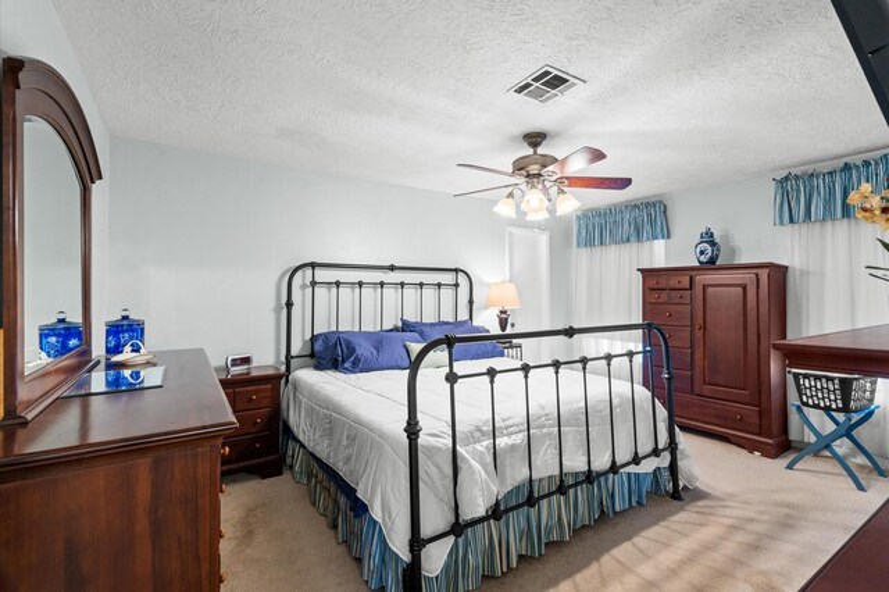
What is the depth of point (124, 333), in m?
2.250
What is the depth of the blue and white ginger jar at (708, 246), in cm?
402.3
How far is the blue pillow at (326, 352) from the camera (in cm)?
346.5
